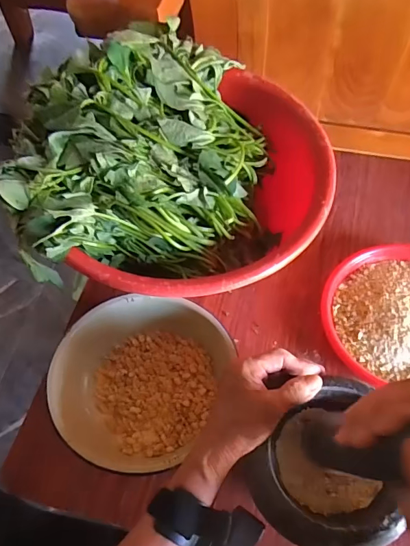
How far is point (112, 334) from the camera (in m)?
0.413
